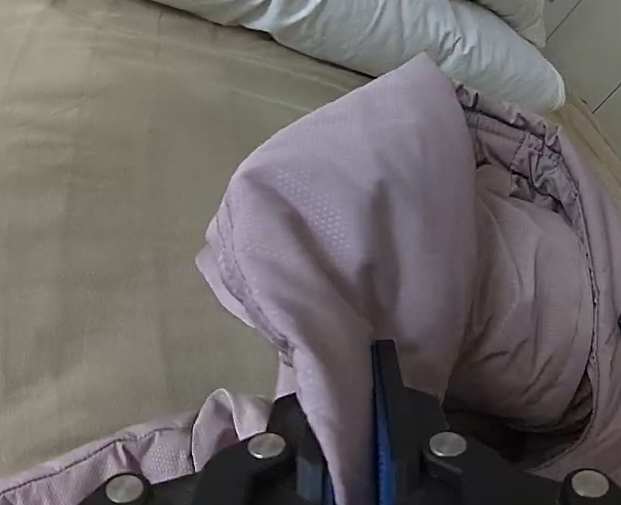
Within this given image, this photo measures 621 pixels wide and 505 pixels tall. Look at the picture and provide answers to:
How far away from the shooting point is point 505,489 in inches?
2.81

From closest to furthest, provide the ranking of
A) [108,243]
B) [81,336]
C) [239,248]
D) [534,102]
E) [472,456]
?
[472,456] < [239,248] < [81,336] < [108,243] < [534,102]

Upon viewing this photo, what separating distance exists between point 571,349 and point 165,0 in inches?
20.10

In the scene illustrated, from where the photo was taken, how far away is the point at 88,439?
0.197 m

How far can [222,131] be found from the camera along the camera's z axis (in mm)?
376

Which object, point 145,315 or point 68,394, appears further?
point 145,315

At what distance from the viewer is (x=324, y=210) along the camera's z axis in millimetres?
130

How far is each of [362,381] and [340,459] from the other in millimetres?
22

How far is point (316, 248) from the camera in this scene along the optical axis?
0.125 m

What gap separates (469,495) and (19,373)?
21.6 cm

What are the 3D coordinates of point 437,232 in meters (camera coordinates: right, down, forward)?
(0.039, -0.006, 0.141)

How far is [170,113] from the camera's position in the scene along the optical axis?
1.173ft

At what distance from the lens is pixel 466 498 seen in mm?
69

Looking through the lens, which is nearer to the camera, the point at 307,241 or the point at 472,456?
the point at 472,456

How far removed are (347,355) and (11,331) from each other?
0.639 feet

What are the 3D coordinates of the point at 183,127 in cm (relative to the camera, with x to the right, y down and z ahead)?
(-10.3, -9.9, 35.5)

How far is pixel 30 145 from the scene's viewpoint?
0.272 meters

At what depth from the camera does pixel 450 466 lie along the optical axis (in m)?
0.077

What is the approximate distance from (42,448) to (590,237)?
0.932 feet

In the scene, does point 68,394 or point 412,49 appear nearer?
point 68,394

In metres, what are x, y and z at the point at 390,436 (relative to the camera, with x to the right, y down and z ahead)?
(0.016, 0.038, 0.089)

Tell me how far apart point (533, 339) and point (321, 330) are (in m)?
0.114

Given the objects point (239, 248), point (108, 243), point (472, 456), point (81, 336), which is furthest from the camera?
point (108, 243)
